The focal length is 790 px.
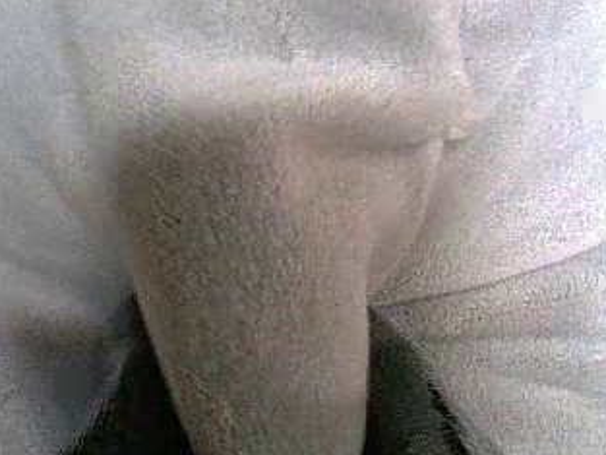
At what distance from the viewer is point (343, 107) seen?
2.59 inches

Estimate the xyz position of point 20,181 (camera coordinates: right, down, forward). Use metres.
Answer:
(-0.034, -0.006, 0.090)

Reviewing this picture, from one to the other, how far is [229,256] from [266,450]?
0.61 inches

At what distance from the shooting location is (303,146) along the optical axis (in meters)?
0.062

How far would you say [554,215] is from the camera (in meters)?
0.116

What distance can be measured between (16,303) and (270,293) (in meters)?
0.053

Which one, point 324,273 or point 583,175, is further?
point 583,175

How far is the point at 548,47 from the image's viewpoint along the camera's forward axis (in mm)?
97

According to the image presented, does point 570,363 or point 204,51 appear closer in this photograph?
point 204,51

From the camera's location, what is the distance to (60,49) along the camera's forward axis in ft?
0.234

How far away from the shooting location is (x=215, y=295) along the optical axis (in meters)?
0.060

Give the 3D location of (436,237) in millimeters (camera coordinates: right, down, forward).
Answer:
(17, 1, 107)

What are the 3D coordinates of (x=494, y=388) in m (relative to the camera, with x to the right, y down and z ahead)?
(0.026, 0.022, 0.111)

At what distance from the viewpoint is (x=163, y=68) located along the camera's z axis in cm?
6.3

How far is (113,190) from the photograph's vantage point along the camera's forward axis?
64 millimetres

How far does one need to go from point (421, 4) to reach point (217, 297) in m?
0.032

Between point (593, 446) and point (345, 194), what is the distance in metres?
0.062

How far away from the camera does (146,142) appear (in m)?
0.061

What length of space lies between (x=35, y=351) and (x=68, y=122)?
1.59 inches

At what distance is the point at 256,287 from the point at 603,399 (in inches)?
2.80

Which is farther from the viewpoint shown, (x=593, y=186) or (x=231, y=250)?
(x=593, y=186)
